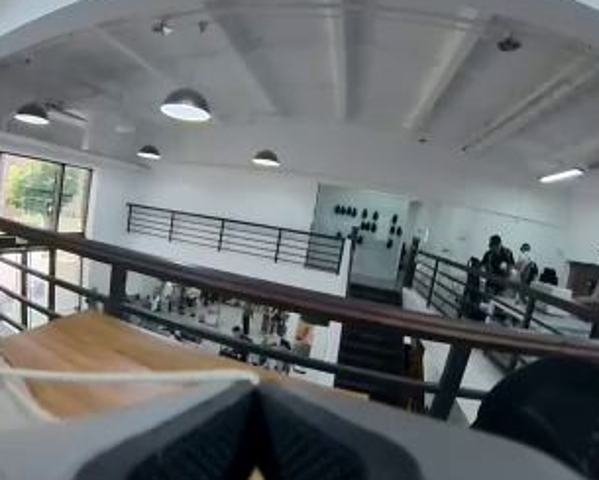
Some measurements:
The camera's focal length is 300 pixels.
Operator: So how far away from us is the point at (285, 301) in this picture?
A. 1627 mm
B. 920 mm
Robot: B
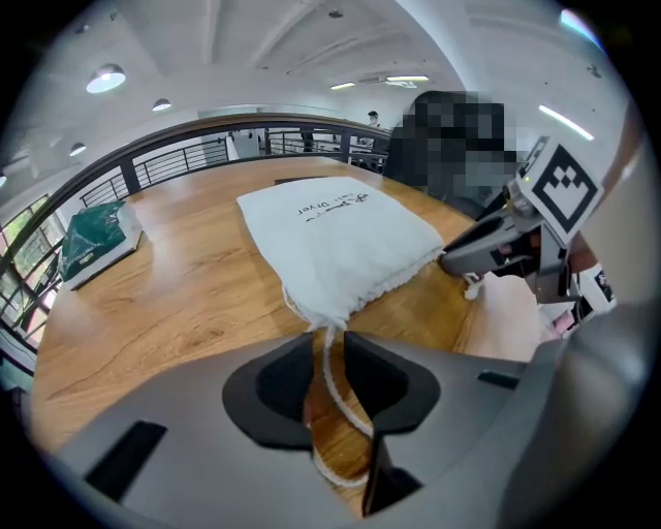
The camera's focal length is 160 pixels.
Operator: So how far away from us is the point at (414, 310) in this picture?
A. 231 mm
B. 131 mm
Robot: B
